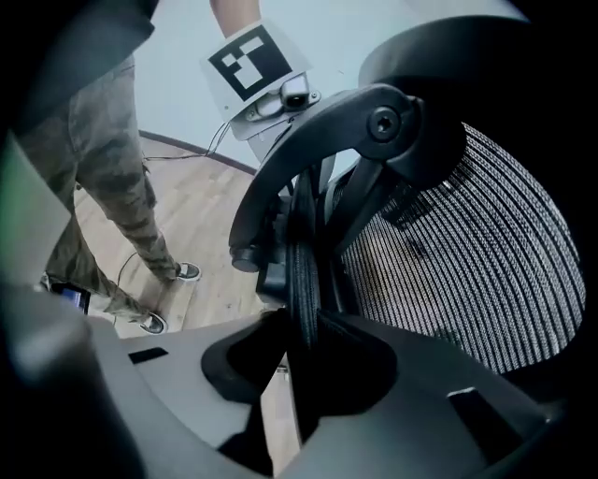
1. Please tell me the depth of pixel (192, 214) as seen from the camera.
92.3 centimeters
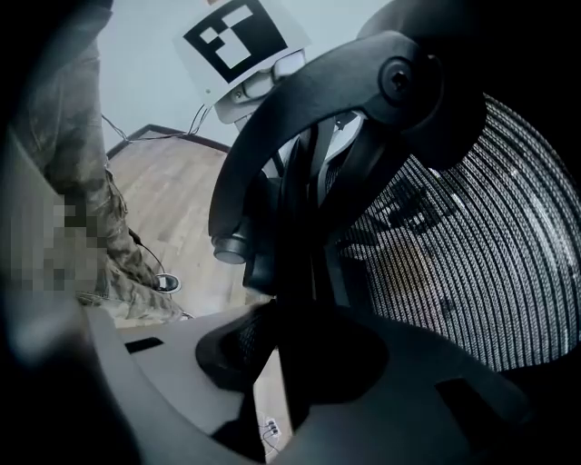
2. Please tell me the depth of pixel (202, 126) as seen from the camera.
112.3 centimeters
